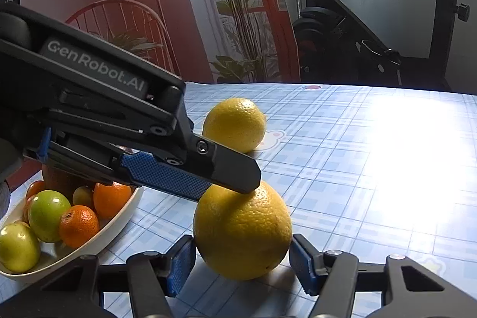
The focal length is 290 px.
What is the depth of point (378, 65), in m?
0.71
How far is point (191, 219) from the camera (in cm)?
22.6
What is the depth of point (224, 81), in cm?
102.6
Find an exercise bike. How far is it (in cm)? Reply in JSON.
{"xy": [337, 47], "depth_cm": 101.5}
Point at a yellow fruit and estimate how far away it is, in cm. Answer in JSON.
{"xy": [241, 233], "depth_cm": 12.2}
